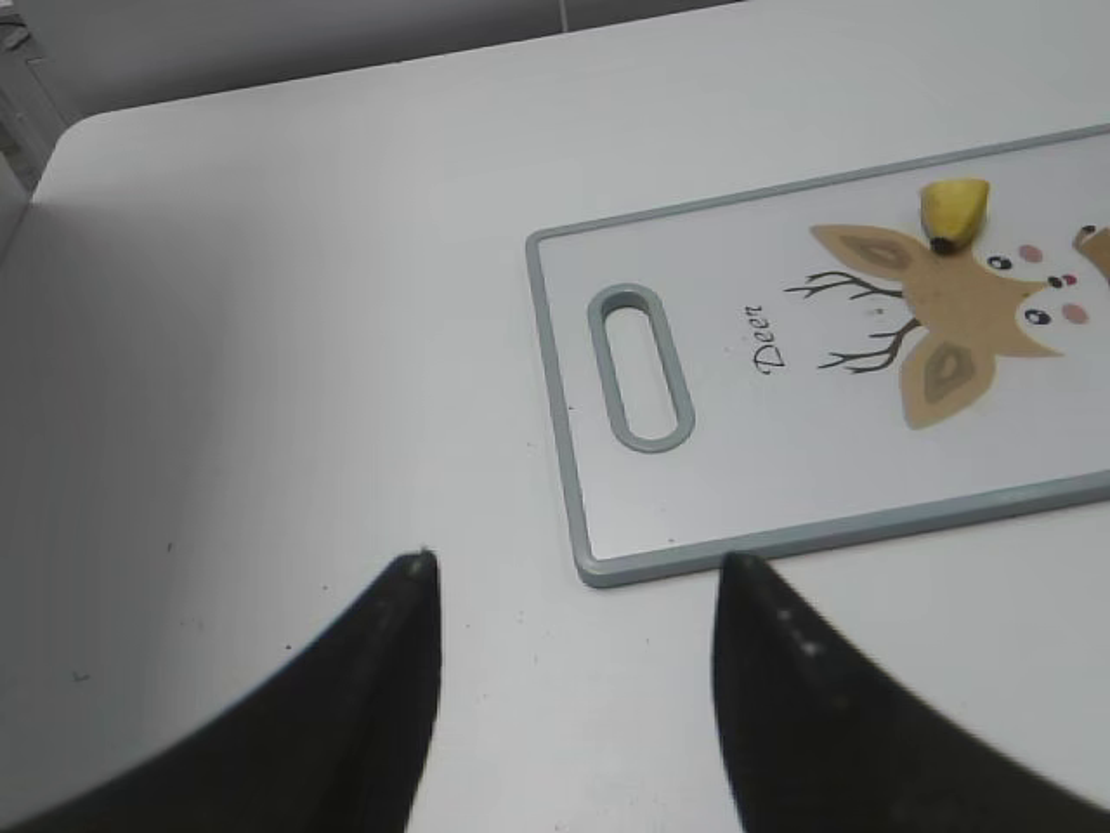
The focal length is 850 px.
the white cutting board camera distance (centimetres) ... 40.4
